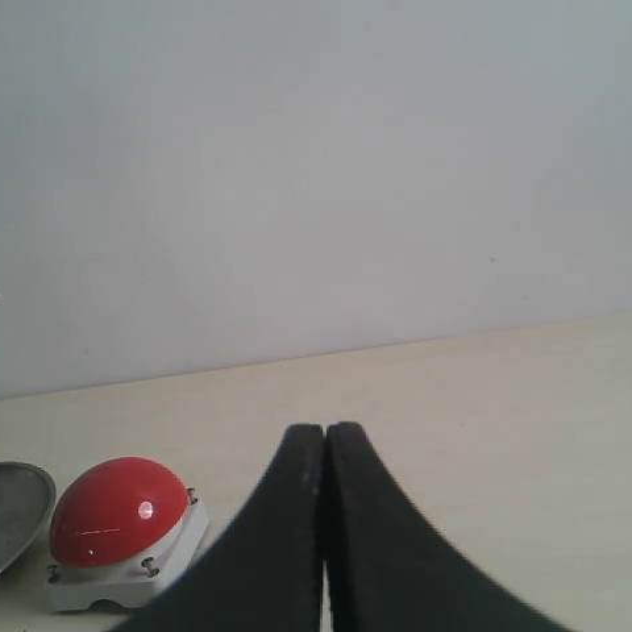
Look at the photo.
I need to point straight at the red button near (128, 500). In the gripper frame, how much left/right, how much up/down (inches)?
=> Go 5 in left and 8 in down.
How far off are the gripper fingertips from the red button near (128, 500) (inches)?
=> Around 13 in, I'd say.
